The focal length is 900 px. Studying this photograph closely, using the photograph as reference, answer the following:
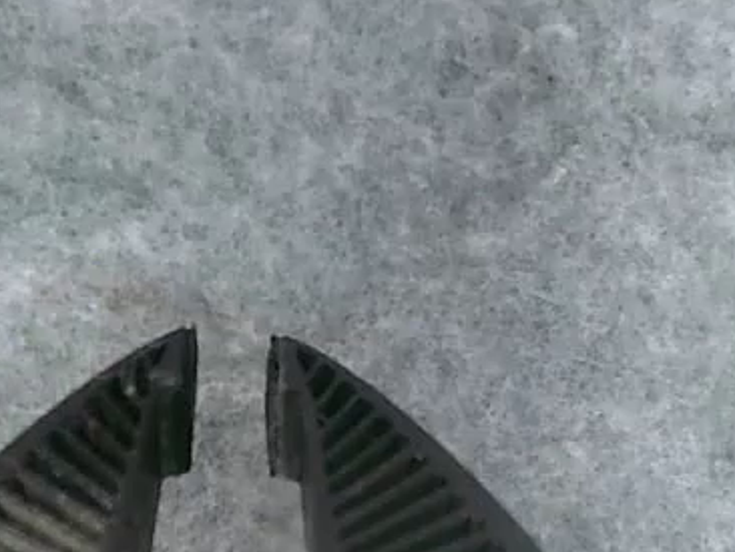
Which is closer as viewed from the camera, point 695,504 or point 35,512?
point 35,512

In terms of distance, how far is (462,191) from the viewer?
149 mm

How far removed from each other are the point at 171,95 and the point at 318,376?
2.01 inches

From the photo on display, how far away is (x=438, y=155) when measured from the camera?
14.8 centimetres

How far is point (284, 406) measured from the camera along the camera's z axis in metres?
0.12

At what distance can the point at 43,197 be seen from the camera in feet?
0.44

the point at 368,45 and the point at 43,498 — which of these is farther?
the point at 368,45

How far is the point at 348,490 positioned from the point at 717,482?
0.09 metres

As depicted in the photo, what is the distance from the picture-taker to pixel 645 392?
0.16 metres

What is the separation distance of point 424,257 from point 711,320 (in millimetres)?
51

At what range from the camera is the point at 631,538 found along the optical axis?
156 millimetres

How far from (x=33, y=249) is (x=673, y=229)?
0.343 ft

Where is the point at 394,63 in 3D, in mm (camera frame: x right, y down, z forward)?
(4, -35, 146)

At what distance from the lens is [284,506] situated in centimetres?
14.2

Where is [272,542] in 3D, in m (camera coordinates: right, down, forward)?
(-0.015, 0.041, 0.141)

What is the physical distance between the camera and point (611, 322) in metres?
0.15

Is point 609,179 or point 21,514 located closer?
point 21,514

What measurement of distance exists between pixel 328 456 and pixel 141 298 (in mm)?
46

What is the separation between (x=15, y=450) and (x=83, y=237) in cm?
4.4

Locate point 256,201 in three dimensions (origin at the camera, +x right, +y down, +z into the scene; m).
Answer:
(-0.017, -0.012, 0.141)

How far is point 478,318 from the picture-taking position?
0.489ft
